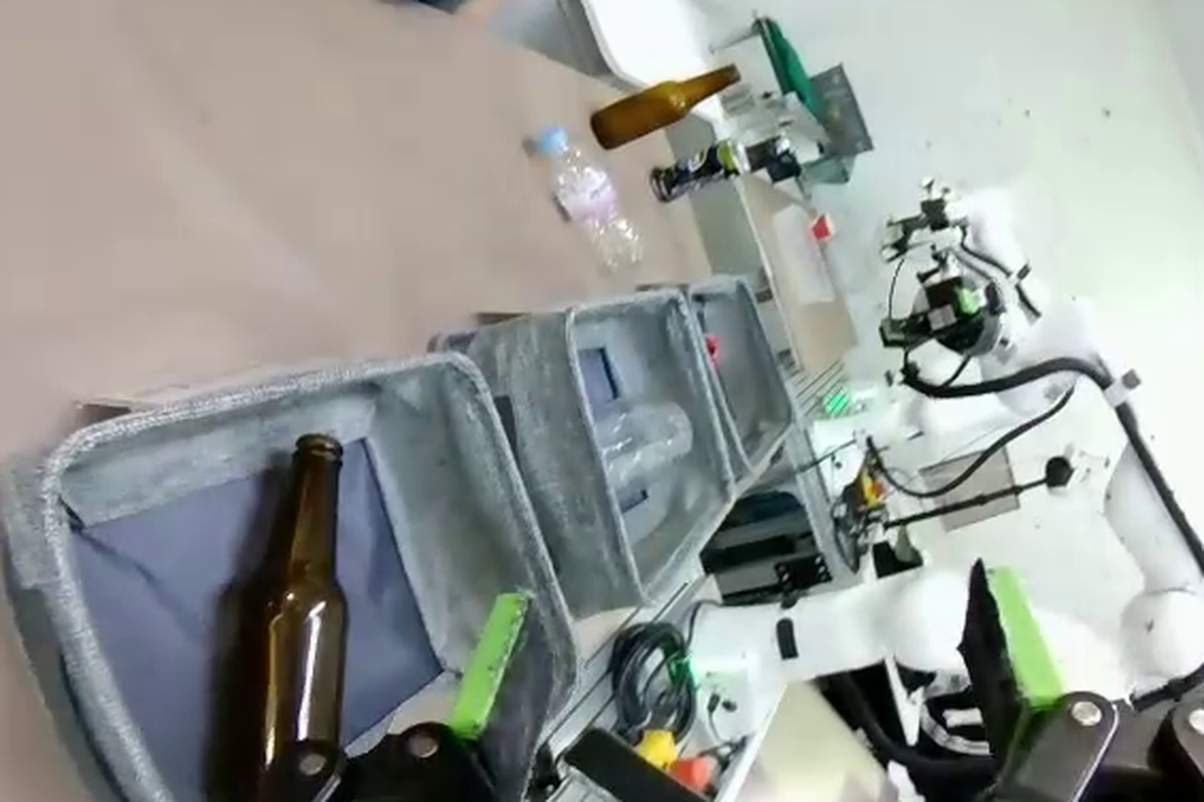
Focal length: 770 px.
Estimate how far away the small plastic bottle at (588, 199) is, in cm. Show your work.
Real span ≈ 5.6 cm
Edge pixels: (565, 211), (612, 187)
Span in the image = √((612 − 565)² + (211 − 187)²) = 53 px
Distance = focal length × real span ÷ span in the image = 770 × 5.6 ÷ 53 = 81.4 cm
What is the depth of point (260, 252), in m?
0.420
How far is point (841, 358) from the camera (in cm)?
240.7
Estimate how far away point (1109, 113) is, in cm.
287.0
